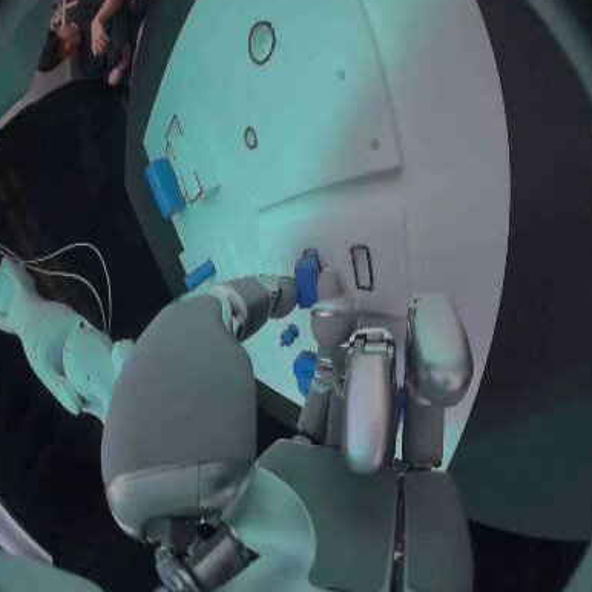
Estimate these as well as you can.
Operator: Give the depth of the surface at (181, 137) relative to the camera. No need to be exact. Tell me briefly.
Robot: The range from the camera to the surface at (181, 137) is 15 centimetres.
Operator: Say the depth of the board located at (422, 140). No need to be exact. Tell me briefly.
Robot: In camera coordinates, the board located at (422, 140) has a depth of 7 centimetres.
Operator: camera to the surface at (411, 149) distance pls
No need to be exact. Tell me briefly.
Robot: The camera sees the surface at (411, 149) at a depth of 8 centimetres.
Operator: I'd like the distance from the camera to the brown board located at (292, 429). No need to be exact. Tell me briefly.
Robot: The camera can't see the brown board from here.
